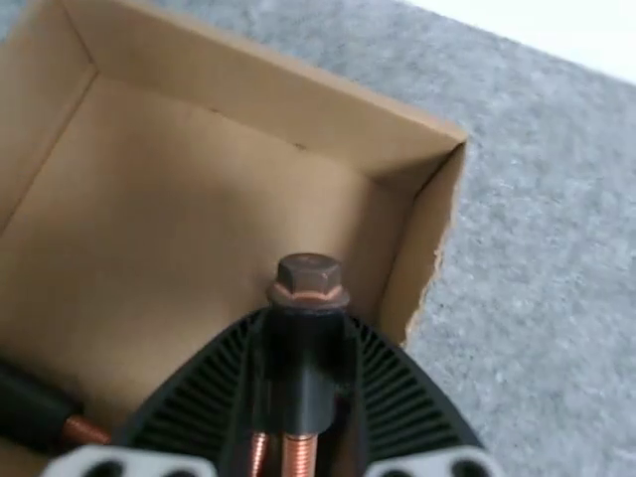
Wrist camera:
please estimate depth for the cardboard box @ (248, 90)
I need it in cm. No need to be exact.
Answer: The camera is 17 cm from the cardboard box @ (248, 90).
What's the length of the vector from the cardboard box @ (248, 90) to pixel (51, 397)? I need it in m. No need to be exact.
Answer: About 0.13 m, straight-line.
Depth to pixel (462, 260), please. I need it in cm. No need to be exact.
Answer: About 20 cm from the camera.
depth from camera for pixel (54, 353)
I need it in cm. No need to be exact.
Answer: About 17 cm.
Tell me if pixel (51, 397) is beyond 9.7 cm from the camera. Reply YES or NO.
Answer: YES
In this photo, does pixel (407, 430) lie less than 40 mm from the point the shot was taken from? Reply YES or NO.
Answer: NO
